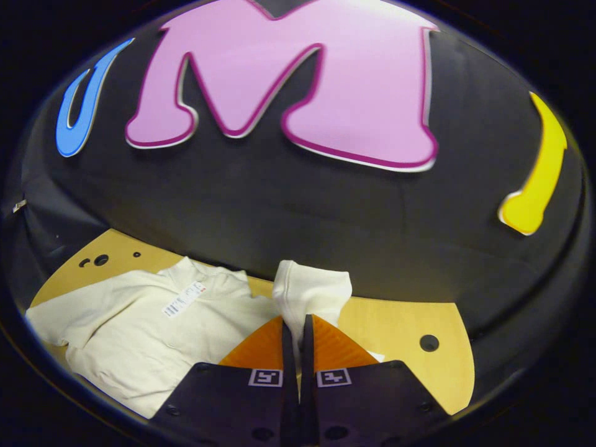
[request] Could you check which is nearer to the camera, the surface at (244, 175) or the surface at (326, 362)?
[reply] The surface at (326, 362) is closer.
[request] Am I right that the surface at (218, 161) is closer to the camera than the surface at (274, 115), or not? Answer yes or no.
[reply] no
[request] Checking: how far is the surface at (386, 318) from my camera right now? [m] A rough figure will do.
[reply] About 0.36 metres.
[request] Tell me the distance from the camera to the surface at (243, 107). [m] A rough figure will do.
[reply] I'd estimate 0.16 metres.
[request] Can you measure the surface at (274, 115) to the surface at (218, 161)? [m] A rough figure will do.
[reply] It's about 0.09 metres.
